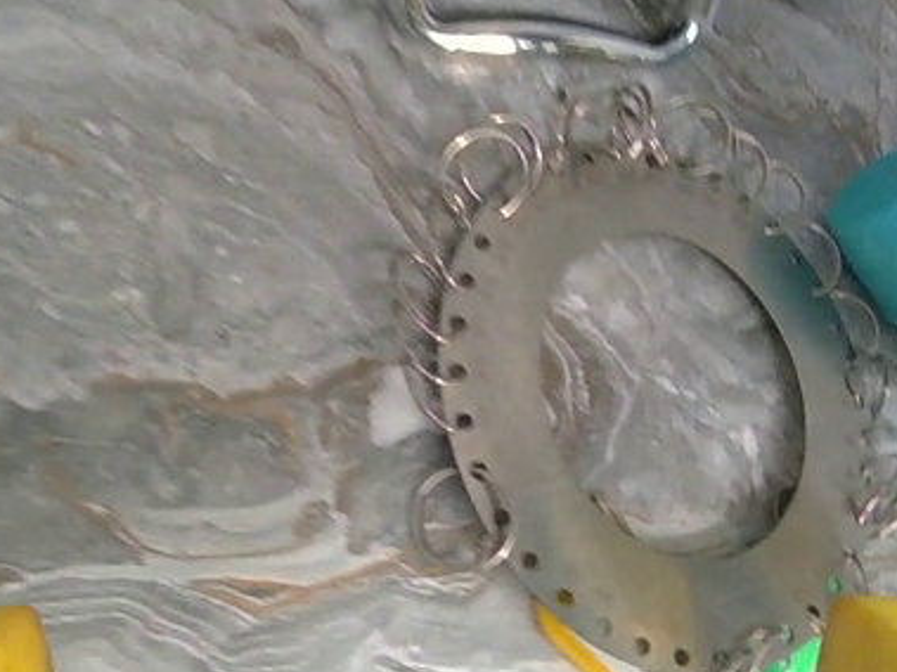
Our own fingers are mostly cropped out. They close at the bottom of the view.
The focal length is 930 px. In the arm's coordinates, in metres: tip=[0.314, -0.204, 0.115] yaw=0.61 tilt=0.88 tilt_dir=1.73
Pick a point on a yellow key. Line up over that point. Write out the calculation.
Yellow key: pixel (604, 663)
Spot straight below the gripper: (186, 635)
Gap right in the picture ≈ 0.097 m
Gap up in the picture ≈ -0.007 m
Picture right, in the arm's axes = (cos(yaw), sin(yaw)) = (cos(0.61), sin(0.61)) = (0.820, 0.573)
Picture up, in the arm's axes = (-sin(yaw), cos(yaw)) = (-0.573, 0.820)
Move = gap right × picture right + gap up × picture up = 0.097 × (0.820, 0.573) + (-0.007) × (-0.573, 0.820) = (0.084, 0.050) m
Target = tip + move = (0.314, -0.204) + (0.084, 0.050) = (0.398, -0.154) m
Length of the move = √(0.084² + 0.050²) = 0.098 m
Lined up to begin with (within 0.02 m)? 0.098 ≥ 0.02, so no
